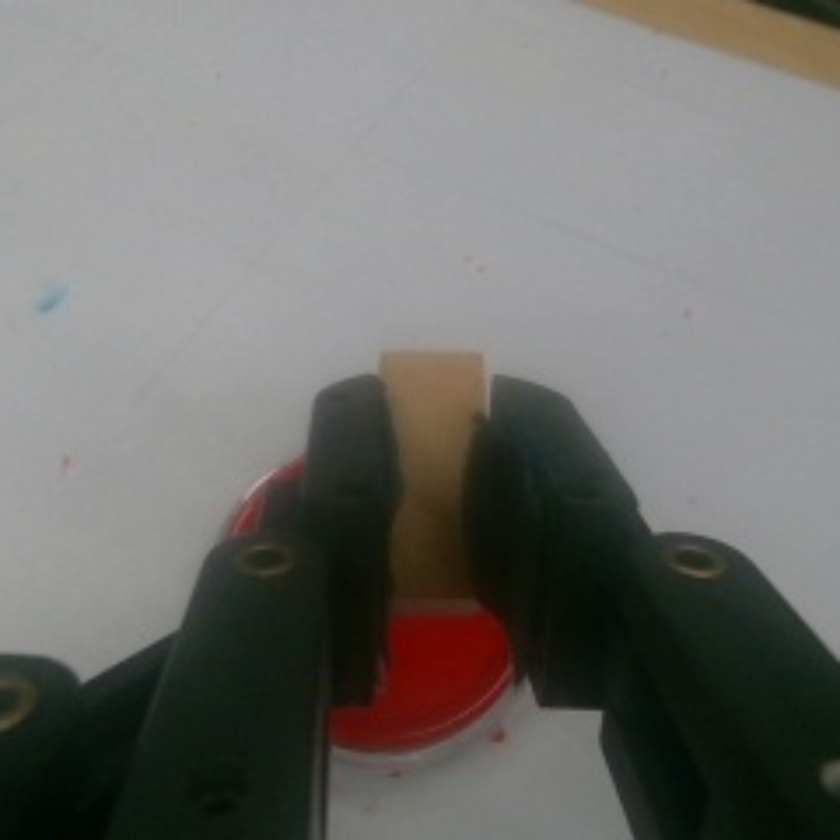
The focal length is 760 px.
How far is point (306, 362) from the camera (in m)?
0.231
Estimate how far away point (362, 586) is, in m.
0.077
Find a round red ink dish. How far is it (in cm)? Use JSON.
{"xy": [425, 680], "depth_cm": 16.7}
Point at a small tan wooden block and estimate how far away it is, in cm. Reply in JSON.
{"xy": [432, 411], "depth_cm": 9.9}
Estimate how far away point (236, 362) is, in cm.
22.9
